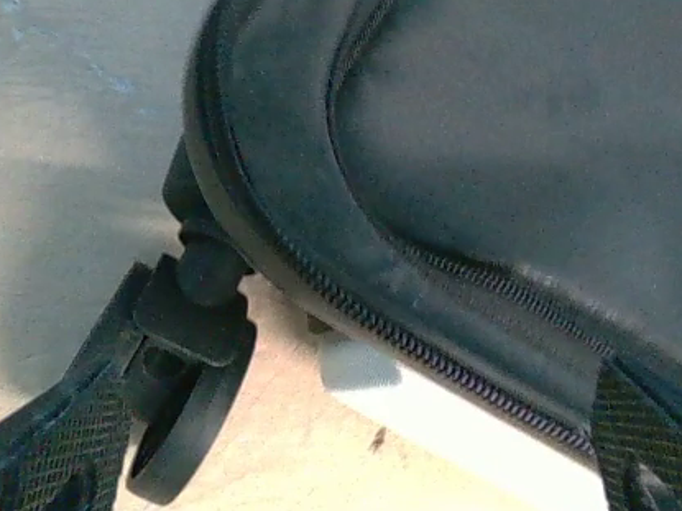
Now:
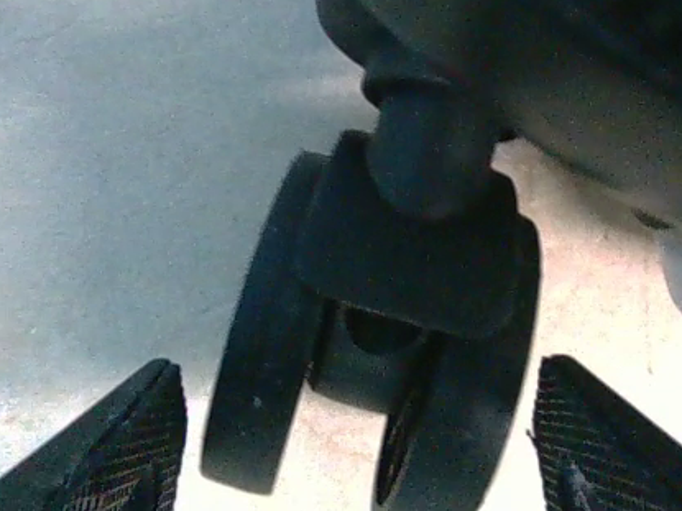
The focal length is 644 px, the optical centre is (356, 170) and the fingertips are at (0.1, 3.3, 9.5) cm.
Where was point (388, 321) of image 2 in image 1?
[172, 358]
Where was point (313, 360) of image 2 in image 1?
[127, 378]
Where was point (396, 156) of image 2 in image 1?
[192, 272]
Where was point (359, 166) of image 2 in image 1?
[170, 274]
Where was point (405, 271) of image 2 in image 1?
[189, 329]
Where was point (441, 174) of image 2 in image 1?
[212, 285]
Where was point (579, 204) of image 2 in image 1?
[284, 326]
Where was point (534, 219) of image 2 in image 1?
[256, 326]
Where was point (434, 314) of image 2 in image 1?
[198, 352]
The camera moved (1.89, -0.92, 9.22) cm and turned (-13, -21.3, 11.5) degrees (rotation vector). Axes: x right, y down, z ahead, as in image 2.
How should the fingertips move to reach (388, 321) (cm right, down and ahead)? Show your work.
Match in image 1: (172, 358)
Lens distortion: small
Without the rotation = (172, 358) rotated by (13, 21.3, -11.5) degrees = (442, 211)
Parallax in y = 211 - 321 = -110 px
Pixels from centre = 211 - 170 = 41 px
Depth = (focal length * move down - pixels from centre * move ahead) / parallax = (644 * (-0.92) - 41 * 9.22) / (-110) = (-592.48 - 378.02) / (-110) = -970.5 / (-110) = 8.8 cm
Right of the camera = (x - centre x) * depth / focal length = (388 - 356) * 8.8 / 644 = 0.4 cm
Down from the camera = (y - centre y) * depth / focal length = (321 - 170) * 8.8 / 644 = 2.1 cm
Offset = (right, down, depth) - fingertips = (0.4, 2.1, 8.8) - (0.1, 3.3, 9.5) = (0.3, -1.2, -0.7) cm
Would closing now pinch that exact spot? maybe
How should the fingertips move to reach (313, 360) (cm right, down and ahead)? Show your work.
Match in image 1: (127, 378)
Lens distortion: small
Without the rotation = (127, 378) rotated by (13, 21.3, -11.5) degrees = (407, 233)
Parallax in y = 233 - 360 = -127 px
Pixels from centre = 233 - 170 = 63 px
Depth = (focal length * move down - pixels from centre * move ahead) / parallax = (644 * (-0.92) - 63 * 9.22) / (-127) = (-592.48 - 580.86) / (-127) = -1173.34 / (-127) = 9.2 cm
Right of the camera = (x - centre x) * depth / focal length = (313 - 356) * 9.2 / 644 = -0.6 cm
Down from the camera = (y - centre y) * depth / focal length = (360 - 170) * 9.2 / 644 = 2.7 cm
Offset = (right, down, depth) - fingertips = (-0.6, 2.7, 9.2) - (0.1, 3.3, 9.5) = (-0.7, -0.6, -0.3) cm
Would closing now pinch that exact spot? yes
